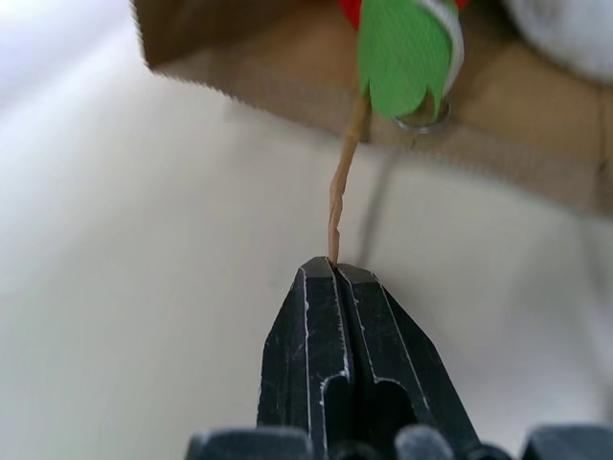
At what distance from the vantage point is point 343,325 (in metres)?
0.067

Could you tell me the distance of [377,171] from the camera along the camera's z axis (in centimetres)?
12.1

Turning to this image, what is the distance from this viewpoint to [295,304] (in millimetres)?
73

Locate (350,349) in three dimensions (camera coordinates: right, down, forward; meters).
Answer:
(0.008, 0.020, 0.063)

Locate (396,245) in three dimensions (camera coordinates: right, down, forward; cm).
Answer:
(2.7, 0.5, 11.0)

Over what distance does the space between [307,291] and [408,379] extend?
2.4 centimetres

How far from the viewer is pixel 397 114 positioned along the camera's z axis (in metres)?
0.105

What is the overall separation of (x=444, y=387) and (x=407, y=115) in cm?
7.5

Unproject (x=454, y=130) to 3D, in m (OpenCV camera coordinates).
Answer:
(0.044, -0.029, 0.109)

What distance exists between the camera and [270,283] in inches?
4.13

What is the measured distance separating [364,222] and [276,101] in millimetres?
50

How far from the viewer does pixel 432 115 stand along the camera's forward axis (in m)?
0.105

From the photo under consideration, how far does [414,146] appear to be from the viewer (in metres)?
0.114

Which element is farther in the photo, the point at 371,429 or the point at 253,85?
the point at 253,85

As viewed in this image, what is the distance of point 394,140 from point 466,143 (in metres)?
0.021

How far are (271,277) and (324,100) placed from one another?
57 mm

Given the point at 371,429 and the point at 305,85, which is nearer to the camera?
the point at 371,429

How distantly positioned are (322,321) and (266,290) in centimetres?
3.9

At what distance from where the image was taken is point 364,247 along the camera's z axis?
0.110 metres

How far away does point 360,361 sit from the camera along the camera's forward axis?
0.062 meters
